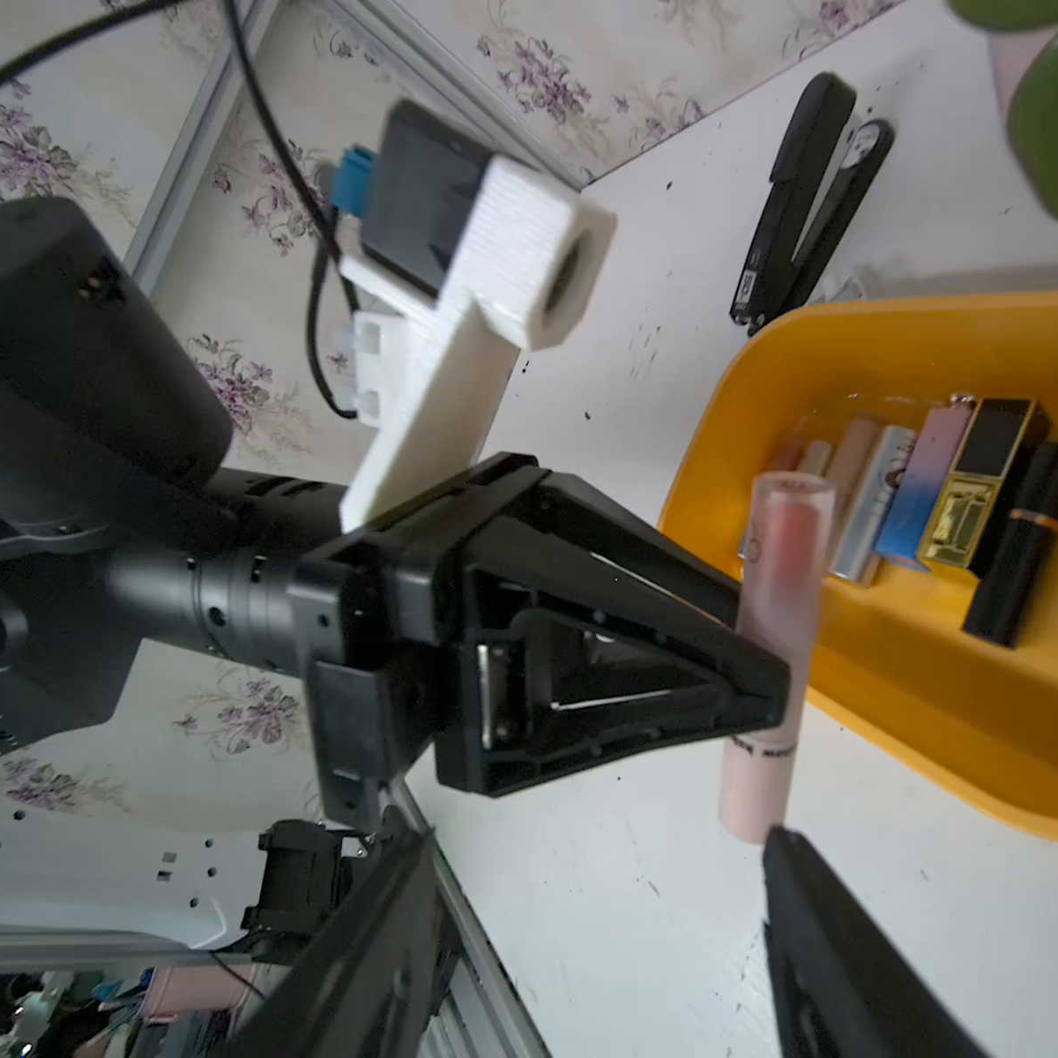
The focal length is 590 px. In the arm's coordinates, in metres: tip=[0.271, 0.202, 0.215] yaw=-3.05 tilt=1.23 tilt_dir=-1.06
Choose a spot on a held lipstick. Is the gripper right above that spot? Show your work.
Held lipstick: at (785, 550)
Going straight down, the gripper lands at: (1037, 908)
Gap right in the image ≈ 0.020 m (measured in the arm's xy plane; from this camera angle, the point appears left of the landing spot)
Gap up in the image ≈ 0.062 m
Image right, in the arm's axes = (cos(yaw), sin(yaw)) = (cos(-3.05), sin(-3.05)) = (-0.996, -0.091)
Image up, in the arm's axes = (-sin(yaw), cos(yaw)) = (0.091, -0.996)
Move = gap right * image right + gap up * image up = 0.020 * (-0.996, -0.091) + 0.062 * (0.091, -0.996) = (-0.014, -0.064) m
Target = tip + move = (0.271, 0.202) + (-0.014, -0.064) = (0.257, 0.138) m
Distance to move = sqrt((-0.014)^2 + (-0.064)^2) = 0.066 m
Lined up (within 0.02 m)? 0.066 >= 0.02, so no
